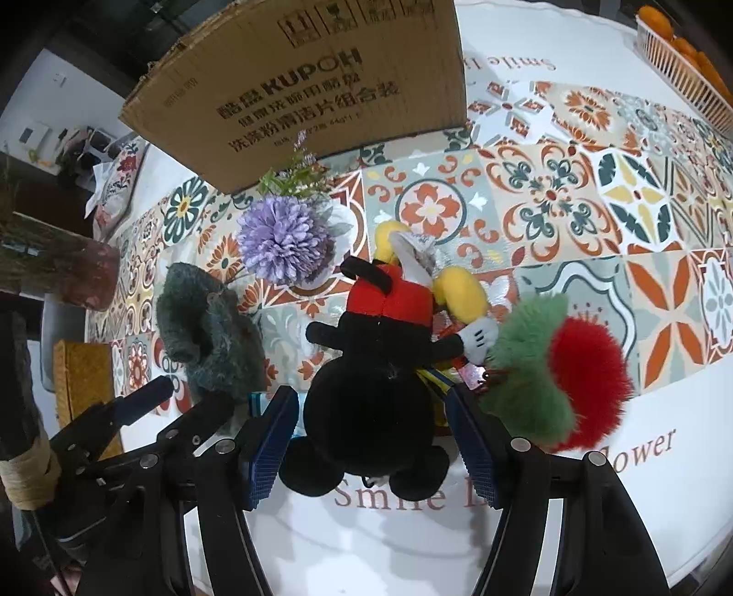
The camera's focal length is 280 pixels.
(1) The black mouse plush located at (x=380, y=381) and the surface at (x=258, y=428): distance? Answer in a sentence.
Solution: Between the black mouse plush located at (x=380, y=381) and the surface at (x=258, y=428), the distance is 0.055 metres.
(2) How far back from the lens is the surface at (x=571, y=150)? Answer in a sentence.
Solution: In this image, the depth of the surface at (x=571, y=150) is roughly 0.155 metres.
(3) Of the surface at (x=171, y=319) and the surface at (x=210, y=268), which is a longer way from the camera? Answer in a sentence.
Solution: From the camera's viewpoint, the farther of the surface at (x=171, y=319) and the surface at (x=210, y=268) is the surface at (x=210, y=268).
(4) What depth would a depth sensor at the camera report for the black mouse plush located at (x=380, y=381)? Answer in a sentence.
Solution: The black mouse plush located at (x=380, y=381) lies at roughly 0.118 metres from the camera.
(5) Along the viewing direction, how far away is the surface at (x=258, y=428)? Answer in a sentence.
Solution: The distance between the lens and the surface at (x=258, y=428) is 0.084 metres.
